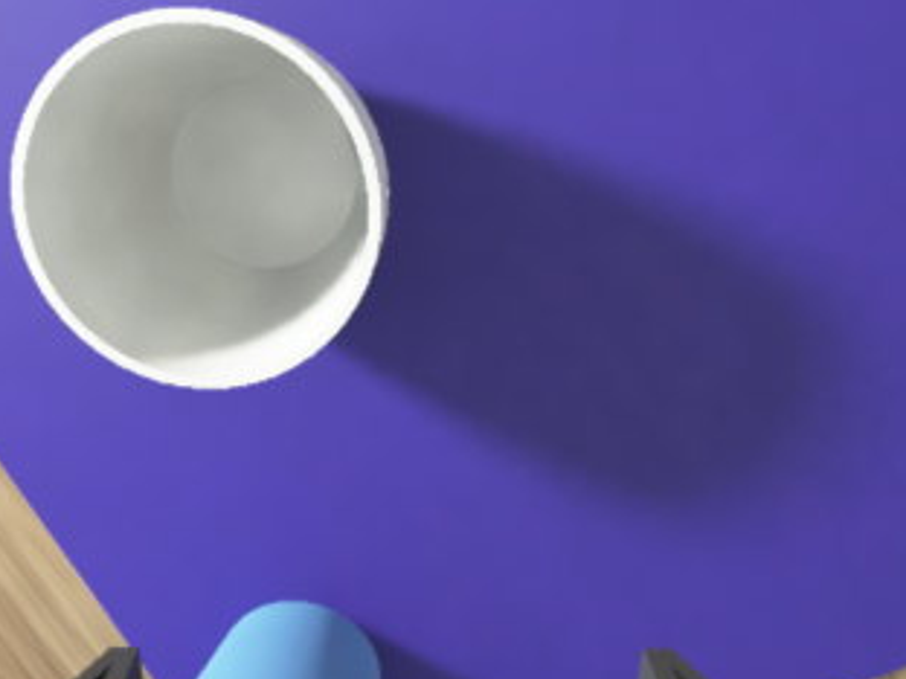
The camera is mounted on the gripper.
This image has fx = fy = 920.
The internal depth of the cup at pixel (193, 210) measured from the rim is 7.2 cm.
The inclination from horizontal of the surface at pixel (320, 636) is 83 degrees.
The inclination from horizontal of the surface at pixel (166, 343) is 88 degrees.
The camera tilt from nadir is 16 degrees.
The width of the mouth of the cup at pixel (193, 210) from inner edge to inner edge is 7.9 cm.
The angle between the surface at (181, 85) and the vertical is 18 degrees.
